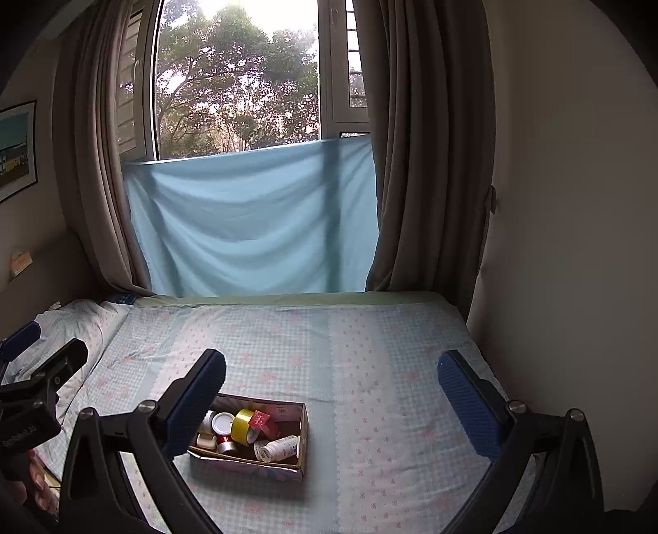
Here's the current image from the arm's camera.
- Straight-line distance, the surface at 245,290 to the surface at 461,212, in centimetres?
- They're about 111.3 cm apart.
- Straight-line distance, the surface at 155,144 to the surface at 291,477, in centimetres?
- They're about 144.8 cm apart.
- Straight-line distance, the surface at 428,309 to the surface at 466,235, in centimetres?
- They're about 35.2 cm apart.
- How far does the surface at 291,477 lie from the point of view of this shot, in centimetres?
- Roughly 43.4 cm from the viewpoint.
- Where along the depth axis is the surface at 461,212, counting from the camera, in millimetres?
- Estimated at 901 mm.
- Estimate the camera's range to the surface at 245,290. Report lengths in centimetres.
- The depth is 129.5 cm.
